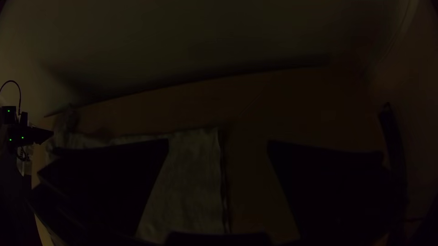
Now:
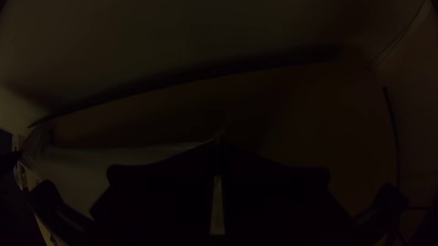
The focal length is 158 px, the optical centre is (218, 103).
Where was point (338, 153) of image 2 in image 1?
[320, 137]
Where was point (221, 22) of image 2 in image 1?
[226, 38]
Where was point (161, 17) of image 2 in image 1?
[184, 32]
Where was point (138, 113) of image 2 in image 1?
[160, 102]
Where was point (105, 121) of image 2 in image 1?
[130, 108]
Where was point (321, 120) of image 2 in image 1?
[303, 110]
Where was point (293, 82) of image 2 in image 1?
[279, 82]
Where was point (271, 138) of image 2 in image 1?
[260, 121]
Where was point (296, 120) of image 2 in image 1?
[281, 109]
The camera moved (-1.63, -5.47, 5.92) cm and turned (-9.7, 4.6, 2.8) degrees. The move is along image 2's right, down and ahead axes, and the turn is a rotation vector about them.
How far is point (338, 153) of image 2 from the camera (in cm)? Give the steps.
Same point in image 1: (320, 137)
Lens distortion: too large to triangulate
Depth by eye ≈ 14.9 cm
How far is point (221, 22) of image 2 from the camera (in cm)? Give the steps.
Same point in image 1: (226, 38)
Lens distortion: too large to triangulate
Depth by eye ≈ 16.3 cm
